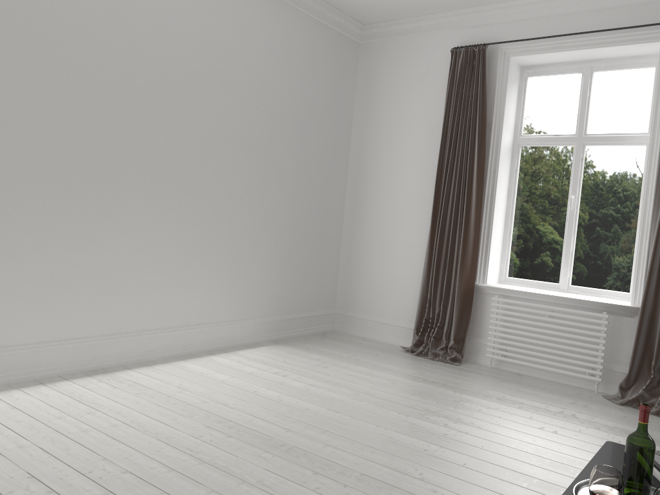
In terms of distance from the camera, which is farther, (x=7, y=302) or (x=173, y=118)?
(x=173, y=118)

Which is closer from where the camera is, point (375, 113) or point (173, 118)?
point (173, 118)

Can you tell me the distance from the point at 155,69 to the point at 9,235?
1445 millimetres

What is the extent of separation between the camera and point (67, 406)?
118 inches

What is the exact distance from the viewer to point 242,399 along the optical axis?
133 inches

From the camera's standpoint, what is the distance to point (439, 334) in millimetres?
4963

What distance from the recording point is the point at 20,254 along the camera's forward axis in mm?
3273

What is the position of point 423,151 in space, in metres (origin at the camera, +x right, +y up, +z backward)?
(0.86, 0.88, -5.25)

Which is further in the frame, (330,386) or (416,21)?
(416,21)

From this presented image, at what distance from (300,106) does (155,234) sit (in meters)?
1.85

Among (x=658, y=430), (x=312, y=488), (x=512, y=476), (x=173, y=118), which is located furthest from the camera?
(x=173, y=118)

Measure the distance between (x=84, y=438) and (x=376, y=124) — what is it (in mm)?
3933

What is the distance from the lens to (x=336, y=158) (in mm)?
5581

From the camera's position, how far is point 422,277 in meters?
5.18

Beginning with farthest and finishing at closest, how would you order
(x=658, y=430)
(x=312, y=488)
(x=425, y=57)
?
(x=425, y=57) → (x=658, y=430) → (x=312, y=488)

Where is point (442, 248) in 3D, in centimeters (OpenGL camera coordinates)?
(98, -1, -498)

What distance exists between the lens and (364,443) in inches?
112

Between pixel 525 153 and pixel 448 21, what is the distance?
4.45ft

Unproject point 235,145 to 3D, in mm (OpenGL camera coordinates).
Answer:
(-744, 805, -4505)

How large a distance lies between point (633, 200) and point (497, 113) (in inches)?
50.8

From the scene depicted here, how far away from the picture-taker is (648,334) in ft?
13.3

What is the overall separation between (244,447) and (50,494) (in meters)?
0.85

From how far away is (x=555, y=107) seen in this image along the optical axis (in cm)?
490
